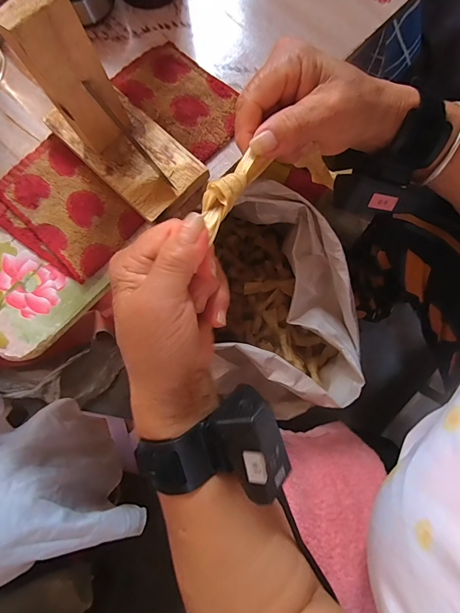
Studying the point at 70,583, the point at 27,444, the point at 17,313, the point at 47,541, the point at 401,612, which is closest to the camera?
the point at 401,612

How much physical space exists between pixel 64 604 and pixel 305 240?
56.5 cm

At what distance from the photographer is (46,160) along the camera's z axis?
33.4 centimetres

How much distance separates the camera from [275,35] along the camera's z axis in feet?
1.143

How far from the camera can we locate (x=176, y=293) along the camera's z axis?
0.191 meters

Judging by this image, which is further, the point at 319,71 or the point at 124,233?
the point at 124,233

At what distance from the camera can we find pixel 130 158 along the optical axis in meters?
0.312

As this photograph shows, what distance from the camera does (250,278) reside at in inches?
21.36

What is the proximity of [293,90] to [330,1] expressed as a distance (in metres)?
0.243

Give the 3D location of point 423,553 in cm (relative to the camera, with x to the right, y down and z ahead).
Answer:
(11.0, 13.8, 20.8)

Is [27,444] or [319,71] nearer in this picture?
[319,71]

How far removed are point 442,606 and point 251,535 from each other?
110mm

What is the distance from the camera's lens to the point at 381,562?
0.243m

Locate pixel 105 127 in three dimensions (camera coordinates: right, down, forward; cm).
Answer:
(-10.4, -15.1, 29.0)

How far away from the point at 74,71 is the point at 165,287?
0.599 feet

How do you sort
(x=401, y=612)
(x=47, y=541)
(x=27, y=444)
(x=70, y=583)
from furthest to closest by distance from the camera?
(x=70, y=583), (x=27, y=444), (x=47, y=541), (x=401, y=612)

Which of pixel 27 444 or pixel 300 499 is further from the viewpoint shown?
pixel 27 444

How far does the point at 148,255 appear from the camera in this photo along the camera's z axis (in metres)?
0.206

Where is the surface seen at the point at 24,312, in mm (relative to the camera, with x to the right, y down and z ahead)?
(-183, 4, 323)

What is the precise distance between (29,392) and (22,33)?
691mm

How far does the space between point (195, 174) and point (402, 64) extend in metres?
0.439

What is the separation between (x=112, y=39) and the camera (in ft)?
1.155

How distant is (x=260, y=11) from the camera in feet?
1.153
